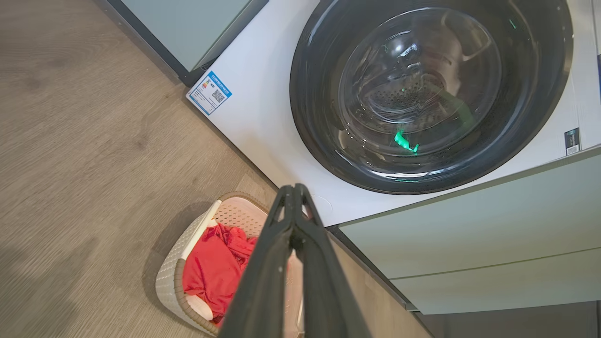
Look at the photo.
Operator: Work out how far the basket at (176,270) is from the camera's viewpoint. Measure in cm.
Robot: 31.9cm.
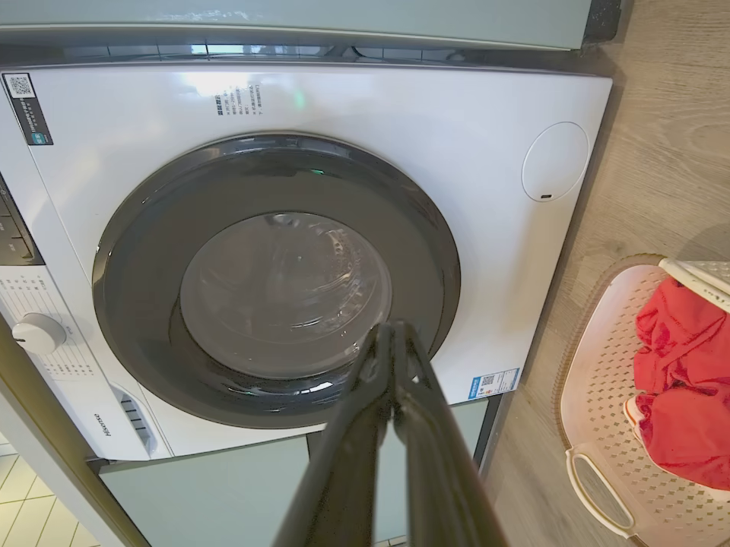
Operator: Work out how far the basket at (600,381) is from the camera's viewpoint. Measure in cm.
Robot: 46.9cm.
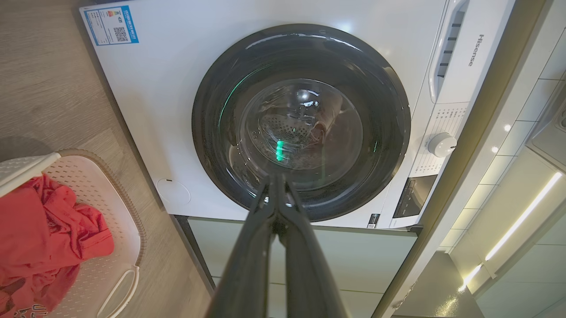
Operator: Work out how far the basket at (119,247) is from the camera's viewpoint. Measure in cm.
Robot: 45.2cm.
